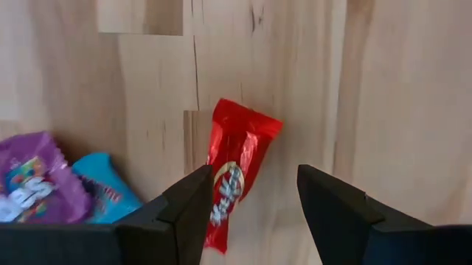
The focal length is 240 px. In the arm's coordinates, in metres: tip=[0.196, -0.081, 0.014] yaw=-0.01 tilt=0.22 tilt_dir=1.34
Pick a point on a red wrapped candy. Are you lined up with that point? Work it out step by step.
Red wrapped candy: pixel (232, 177)
Spot straight below the gripper: (254, 163)
Gap right in the image ≈ -0.012 m
Gap up in the image ≈ -0.007 m
Image right, in the arm's axes = (cos(yaw), sin(yaw)) = (cos(-0.01), sin(-0.01)) = (1.000, -0.010)
Image up, in the arm's axes = (-sin(yaw), cos(yaw)) = (0.010, 1.000)
Move = gap right × image right + gap up × image up = -0.012 × (1.000, -0.010) + (-0.007) × (0.010, 1.000) = (-0.012, -0.007) m
Target = tip + move = (0.196, -0.081) + (-0.012, -0.007) = (0.184, -0.088) m
Length of the move = √((-0.012)² + (-0.007)²) = 0.014 m
Lined up (within 0.02 m)? 0.014 < 0.02, so yes
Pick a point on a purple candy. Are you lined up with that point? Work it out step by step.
Purple candy: pixel (30, 187)
Spot straight below the gripper: (254, 163)
Gap right in the image ≈ -0.123 m
Gap up in the image ≈ -0.012 m
Image right, in the arm's axes = (cos(yaw), sin(yaw)) = (cos(-0.01), sin(-0.01)) = (1.000, -0.010)
Image up, in the arm's axes = (-sin(yaw), cos(yaw)) = (0.010, 1.000)
Move = gap right × image right + gap up × image up = -0.123 × (1.000, -0.010) + (-0.012) × (0.010, 1.000) = (-0.123, -0.011) m
Target = tip + move = (0.196, -0.081) + (-0.123, -0.011) = (0.073, -0.092) m
Length of the move = √((-0.123)² + (-0.011)²) = 0.123 m
Lined up (within 0.02 m)? 0.123 ≥ 0.02, so no
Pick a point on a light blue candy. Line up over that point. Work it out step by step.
Light blue candy: pixel (103, 193)
Spot straight below the gripper: (254, 163)
Gap right in the image ≈ -0.085 m
Gap up in the image ≈ -0.017 m
Image right, in the arm's axes = (cos(yaw), sin(yaw)) = (cos(-0.01), sin(-0.01)) = (1.000, -0.010)
Image up, in the arm's axes = (-sin(yaw), cos(yaw)) = (0.010, 1.000)
Move = gap right × image right + gap up × image up = -0.085 × (1.000, -0.010) + (-0.017) × (0.010, 1.000) = (-0.085, -0.016) m
Target = tip + move = (0.196, -0.081) + (-0.085, -0.016) = (0.111, -0.097) m
Length of the move = √((-0.085)² + (-0.016)²) = 0.086 m
Lined up already (within 0.02 m)? 0.086 ≥ 0.02, so no
